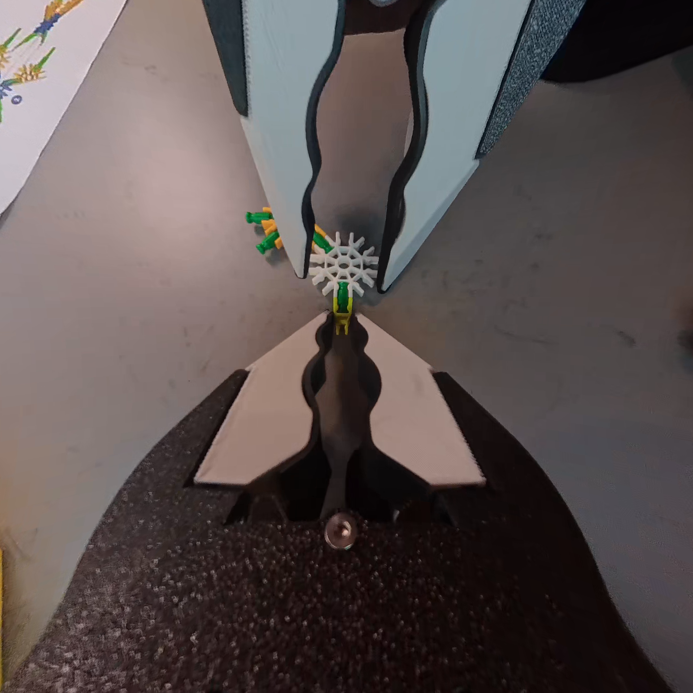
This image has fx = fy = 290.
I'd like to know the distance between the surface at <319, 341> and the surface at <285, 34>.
9.0 cm
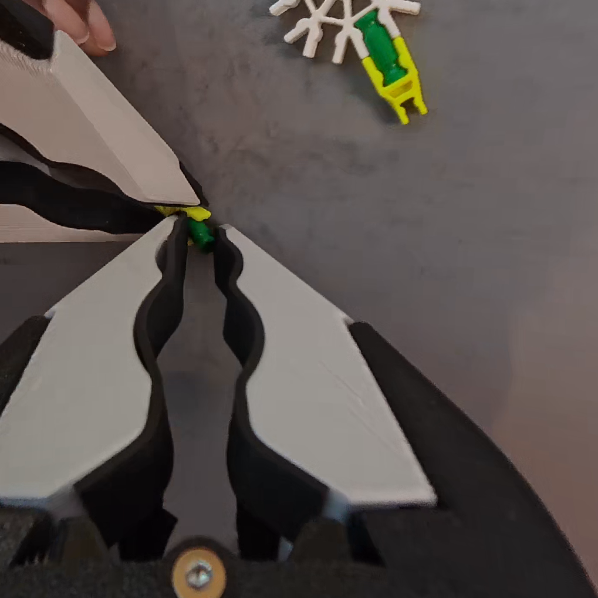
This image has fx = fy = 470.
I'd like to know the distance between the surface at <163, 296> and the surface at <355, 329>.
4.0 cm
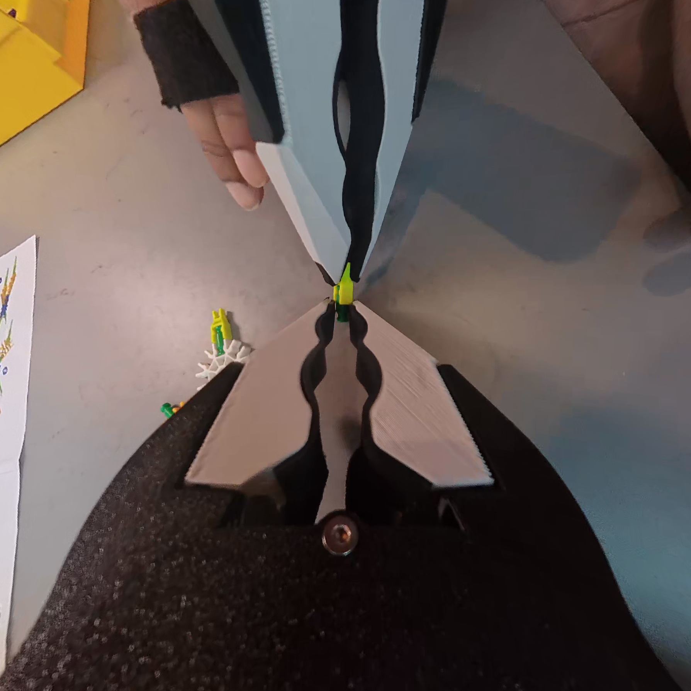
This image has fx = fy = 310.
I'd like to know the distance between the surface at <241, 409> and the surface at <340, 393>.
7.3 cm
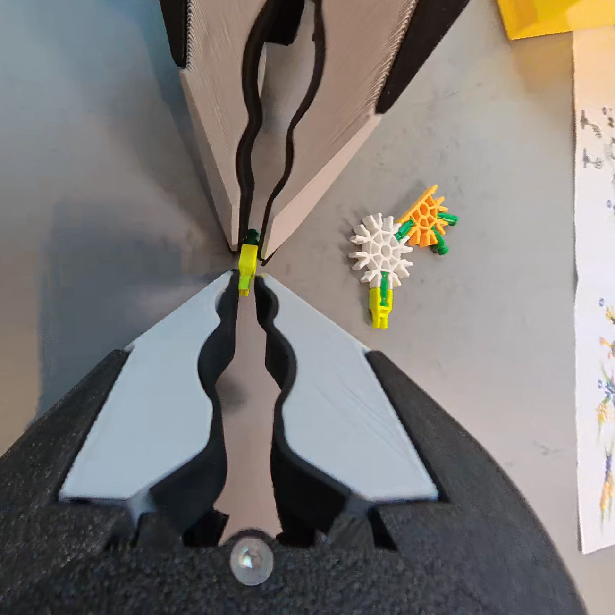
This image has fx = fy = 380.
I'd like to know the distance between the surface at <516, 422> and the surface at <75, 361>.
25.3 cm
